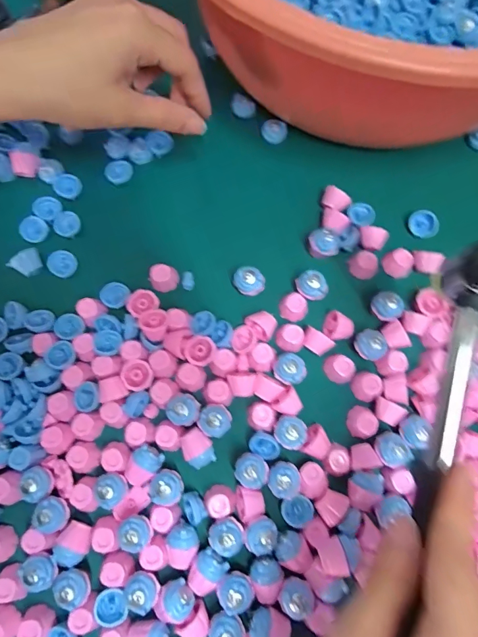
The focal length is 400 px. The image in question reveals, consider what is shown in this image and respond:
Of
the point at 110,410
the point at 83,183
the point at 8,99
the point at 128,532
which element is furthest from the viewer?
the point at 83,183

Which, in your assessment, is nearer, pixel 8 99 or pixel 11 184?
pixel 8 99

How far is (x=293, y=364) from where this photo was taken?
26.6cm

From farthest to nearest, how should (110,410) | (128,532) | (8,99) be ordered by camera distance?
(110,410), (128,532), (8,99)

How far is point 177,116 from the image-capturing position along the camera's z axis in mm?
258

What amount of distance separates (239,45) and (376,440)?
0.274 metres

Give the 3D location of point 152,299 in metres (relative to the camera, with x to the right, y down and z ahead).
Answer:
(-0.061, -0.013, 0.286)

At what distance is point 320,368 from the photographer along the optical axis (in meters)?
0.288

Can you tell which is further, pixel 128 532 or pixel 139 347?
pixel 139 347

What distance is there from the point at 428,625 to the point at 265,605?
0.120m

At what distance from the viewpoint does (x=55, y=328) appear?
283 mm

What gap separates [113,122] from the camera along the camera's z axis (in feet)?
0.787

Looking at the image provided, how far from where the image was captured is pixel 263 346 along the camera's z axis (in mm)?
280

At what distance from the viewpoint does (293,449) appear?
26.2 centimetres

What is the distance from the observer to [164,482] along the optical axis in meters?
0.246

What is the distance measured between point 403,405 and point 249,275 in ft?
0.445

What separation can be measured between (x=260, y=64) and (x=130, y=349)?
21.0 cm

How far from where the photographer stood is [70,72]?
207 millimetres

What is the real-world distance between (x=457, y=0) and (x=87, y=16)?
287mm

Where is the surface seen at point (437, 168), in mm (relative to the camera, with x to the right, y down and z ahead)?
(167, -126, 339)

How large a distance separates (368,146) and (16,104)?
0.249m

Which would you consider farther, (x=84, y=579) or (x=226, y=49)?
(x=226, y=49)

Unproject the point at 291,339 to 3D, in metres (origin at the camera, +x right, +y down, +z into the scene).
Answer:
(0.036, 0.014, 0.280)
